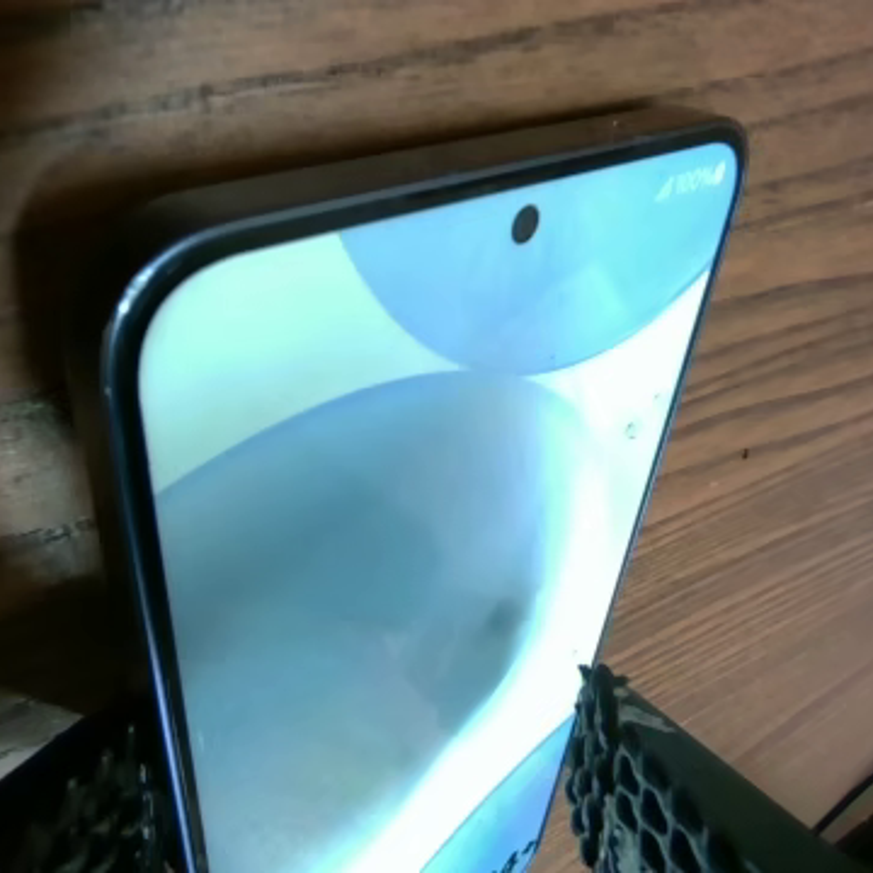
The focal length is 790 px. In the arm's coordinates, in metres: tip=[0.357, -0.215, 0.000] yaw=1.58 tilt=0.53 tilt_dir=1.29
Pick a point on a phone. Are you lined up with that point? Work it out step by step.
Phone: pixel (384, 331)
Where the gripper would land: (369, 709)
Offset right in the image ≈ 0.001 m
Offset up in the image ≈ 0.051 m
Image right, in the arm's axes = (cos(yaw), sin(yaw)) = (cos(1.58), sin(1.58)) = (-0.009, 1.000)
Image up, in the arm's axes = (-sin(yaw), cos(yaw)) = (-1.000, -0.009)
Move = offset right × image right + offset up × image up = 0.001 × (-0.009, 1.000) + 0.051 × (-1.000, -0.009) = (-0.051, 0.001) m
New position = tip + move = (0.357, -0.215) + (-0.051, 0.001) = (0.306, -0.214) m
Length of the move = √((-0.051)² + 0.001²) = 0.051 m
Lined up (within 0.02 m)? 0.051 ≥ 0.02, so no
